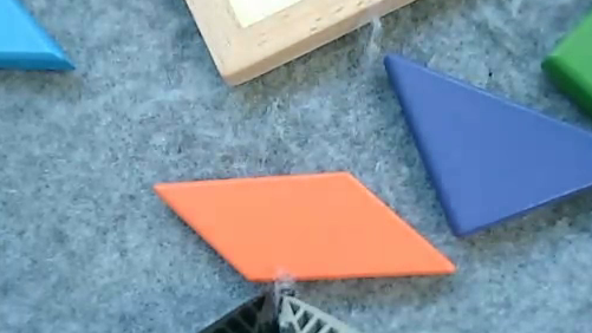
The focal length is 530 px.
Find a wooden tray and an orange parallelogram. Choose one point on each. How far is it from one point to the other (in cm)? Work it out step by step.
Wooden tray: pixel (321, 15), depth ~ 12.8 cm
Orange parallelogram: pixel (304, 226), depth ~ 12.6 cm
Gap across the image ~ 5.1 cm
Depth gap = 12.8 - 12.6 = 0.2 cm
Distance = sqrt(gap across the image**2 + depth gap**2) = sqrt(5.1**2 + 0.2**2) = 5.1 cm
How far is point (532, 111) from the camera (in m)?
0.123
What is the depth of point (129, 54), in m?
0.143
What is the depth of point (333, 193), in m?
0.126
